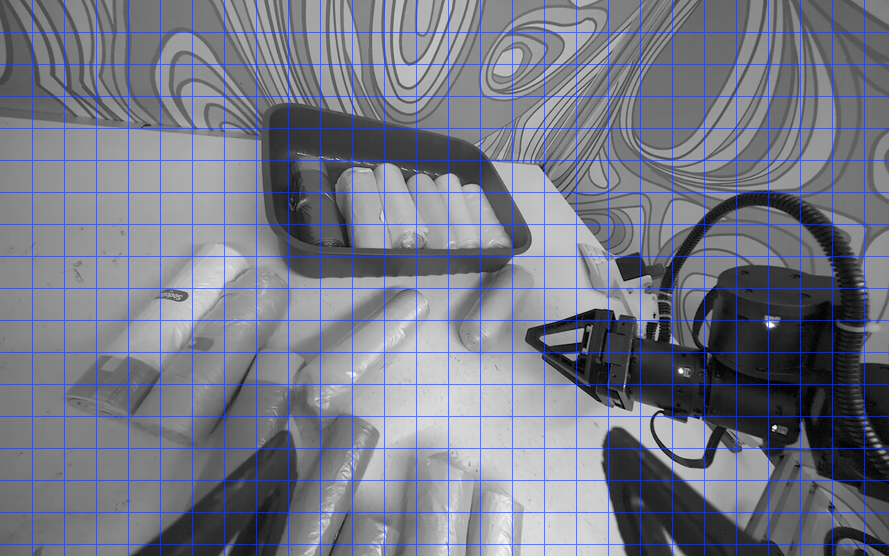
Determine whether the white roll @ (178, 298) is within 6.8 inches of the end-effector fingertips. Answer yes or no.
No
